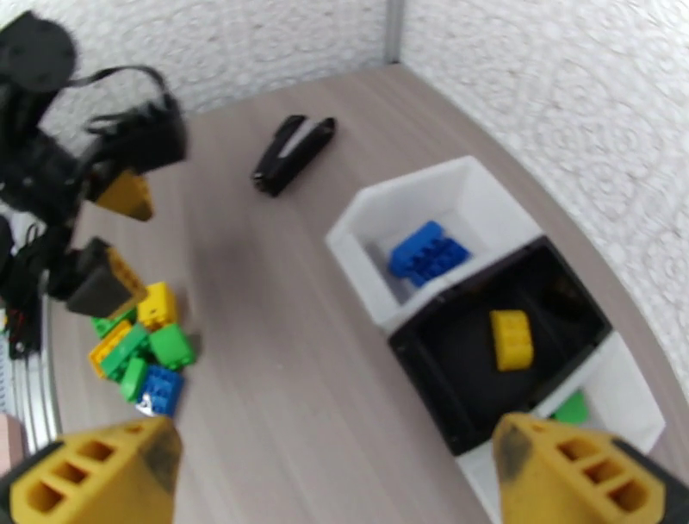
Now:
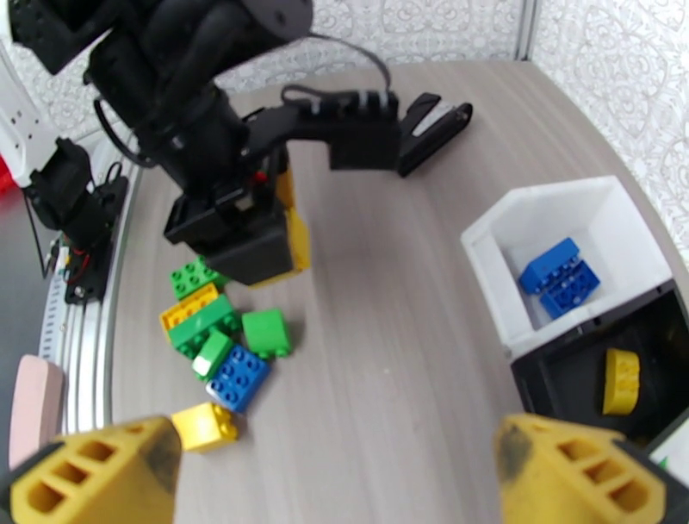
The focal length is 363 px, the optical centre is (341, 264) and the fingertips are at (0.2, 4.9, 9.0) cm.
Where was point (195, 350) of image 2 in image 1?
[122, 376]
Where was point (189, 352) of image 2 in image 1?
[119, 378]
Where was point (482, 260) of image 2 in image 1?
[346, 256]
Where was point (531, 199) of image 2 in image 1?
[384, 193]
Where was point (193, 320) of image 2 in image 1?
[117, 351]
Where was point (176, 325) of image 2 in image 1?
[103, 359]
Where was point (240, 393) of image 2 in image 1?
[163, 403]
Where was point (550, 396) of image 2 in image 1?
[430, 364]
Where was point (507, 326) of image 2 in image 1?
[376, 308]
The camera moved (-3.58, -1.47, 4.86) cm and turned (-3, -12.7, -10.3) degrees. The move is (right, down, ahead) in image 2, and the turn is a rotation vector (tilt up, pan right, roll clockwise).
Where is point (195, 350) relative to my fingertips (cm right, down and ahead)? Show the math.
Match in image 1: (122, 376)
Lens distortion: too large to triangulate
Estimated depth ≈ 29.4 cm
Right of the camera ≈ -12.8 cm
Down from the camera ≈ 7.6 cm
Offset = (right, down, depth) - fingertips = (-12.8, 7.6, 29.4) - (0.2, 4.9, 9.0) = (-13.0, 2.7, 20.4) cm
Between the fingers? no
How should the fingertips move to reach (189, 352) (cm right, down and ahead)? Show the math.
Match in image 1: (119, 378)
Lens distortion: too large to triangulate
Estimated depth ≈ 28.8 cm
Right of the camera ≈ -13.3 cm
Down from the camera ≈ 7.7 cm
Offset = (right, down, depth) - fingertips = (-13.3, 7.7, 28.8) - (0.2, 4.9, 9.0) = (-13.5, 2.8, 19.8) cm
Between the fingers? no
